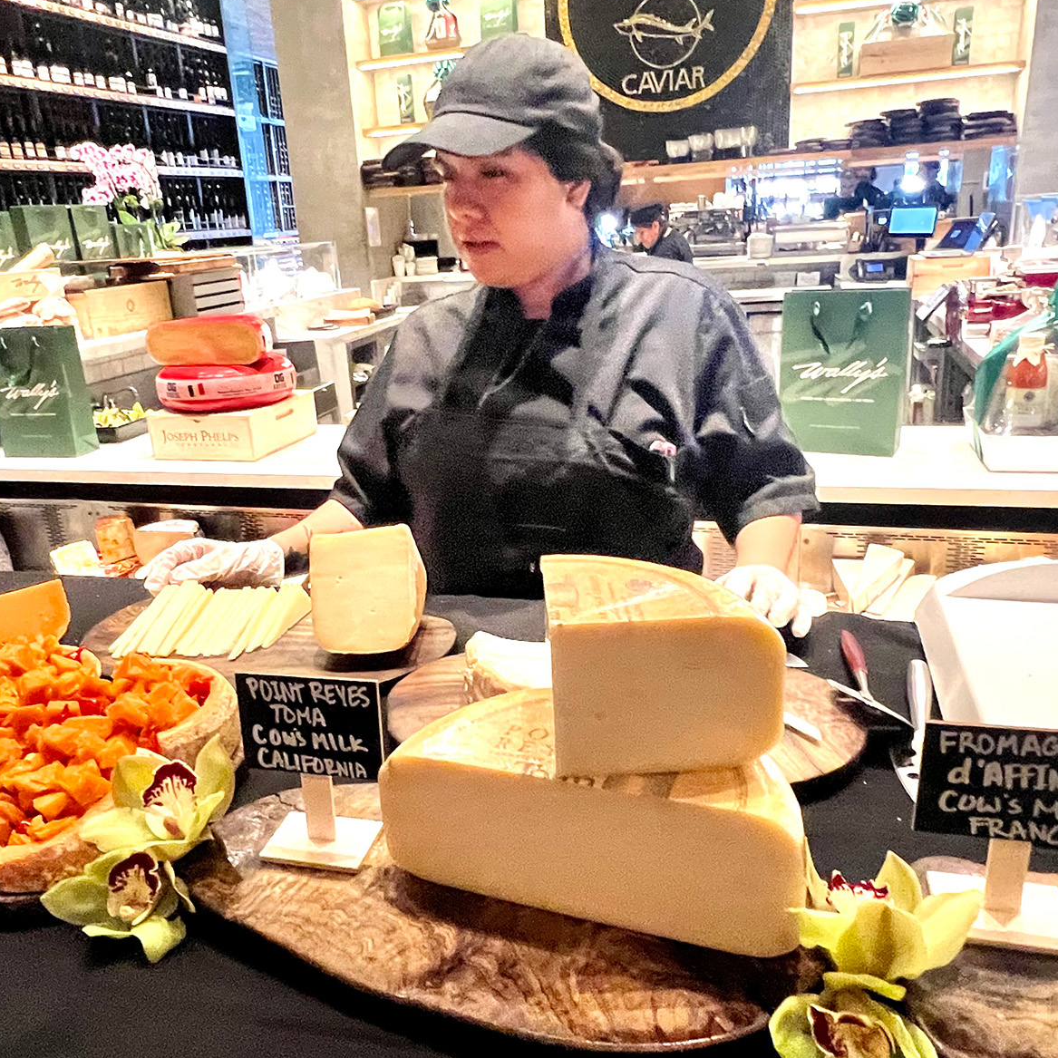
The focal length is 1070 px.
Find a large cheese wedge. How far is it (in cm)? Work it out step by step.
Position in the image: (595, 833)
Opposite edges: (383, 778), (803, 886)
Span in the image = √((803 - 383)² + (886 - 778)²) = 434 px
True span ≈ 25.8 cm
Depth = focal length × true span / span in the image = 1070 × 25.8 / 434 = 63.6 cm
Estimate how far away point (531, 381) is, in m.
1.18
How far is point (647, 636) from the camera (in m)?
0.60
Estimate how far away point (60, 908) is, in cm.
64.5
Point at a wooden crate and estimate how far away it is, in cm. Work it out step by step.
Position in the image: (232, 431)
Opposite edges: (154, 443), (316, 419)
Span in the image = √((316 - 154)² + (443 - 419)²) = 164 px
True span ≈ 25.7 cm
Depth = focal length × true span / span in the image = 1070 × 25.7 / 164 = 167.7 cm
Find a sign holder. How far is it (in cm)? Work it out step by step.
Position in the image: (1021, 816)
Opposite edges: (1019, 950), (1023, 729)
Span in the image = √((1023 - 1019)² + (950 - 729)²) = 221 px
True span ≈ 12.2 cm
Depth = focal length × true span / span in the image = 1070 × 12.2 / 221 = 59.1 cm
